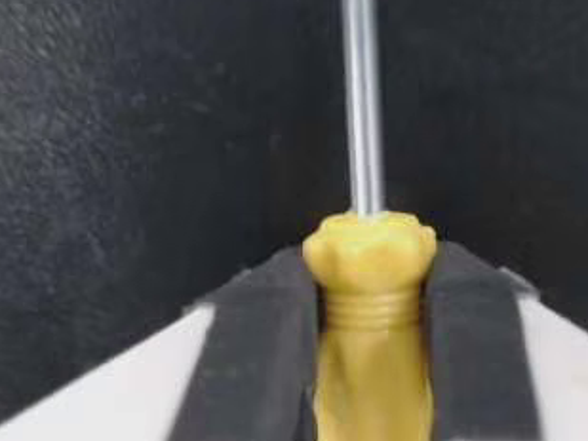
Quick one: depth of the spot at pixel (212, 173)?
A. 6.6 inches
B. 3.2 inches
A

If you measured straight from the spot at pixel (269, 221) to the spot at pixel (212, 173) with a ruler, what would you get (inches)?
0.4 inches

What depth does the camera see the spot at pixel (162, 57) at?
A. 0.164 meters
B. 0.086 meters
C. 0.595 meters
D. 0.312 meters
A

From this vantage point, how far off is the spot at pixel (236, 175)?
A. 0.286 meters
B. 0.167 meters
B

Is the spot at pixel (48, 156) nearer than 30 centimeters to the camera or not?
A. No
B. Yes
B

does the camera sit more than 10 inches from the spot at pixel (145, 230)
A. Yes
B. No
B

